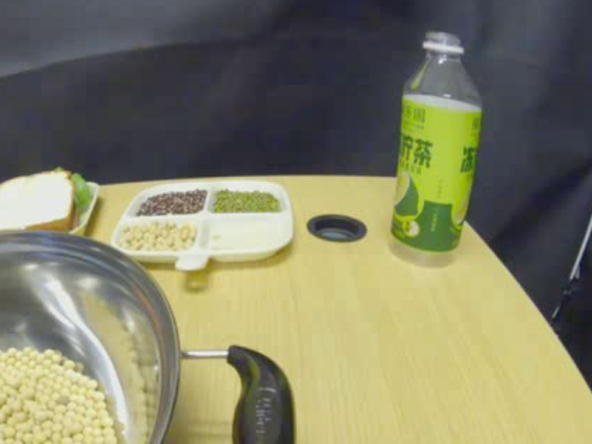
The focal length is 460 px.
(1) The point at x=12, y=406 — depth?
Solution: About 18.4 centimeters from the camera.
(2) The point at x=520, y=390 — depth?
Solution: About 22.6 centimeters from the camera.
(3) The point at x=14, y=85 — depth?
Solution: About 55.3 centimeters from the camera.
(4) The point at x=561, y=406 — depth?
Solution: About 21.4 centimeters from the camera.
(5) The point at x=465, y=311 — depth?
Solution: About 29.7 centimeters from the camera.
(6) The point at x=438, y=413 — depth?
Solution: About 21.2 centimeters from the camera.
